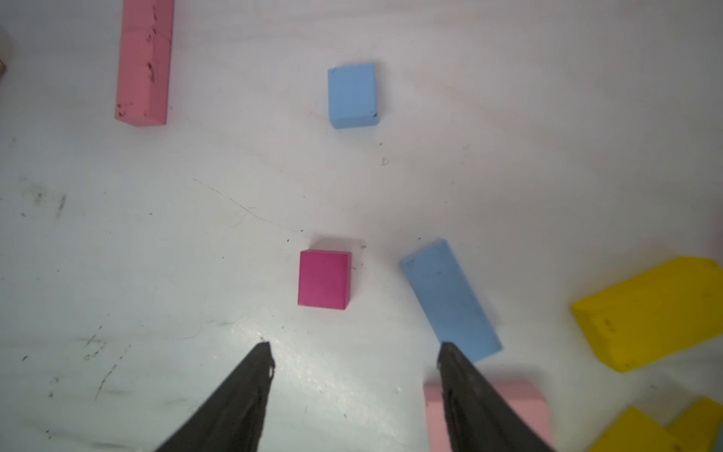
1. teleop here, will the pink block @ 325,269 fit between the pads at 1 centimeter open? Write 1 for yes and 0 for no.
0
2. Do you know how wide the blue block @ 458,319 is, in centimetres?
3 centimeters.
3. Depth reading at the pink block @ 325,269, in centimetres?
14 centimeters.
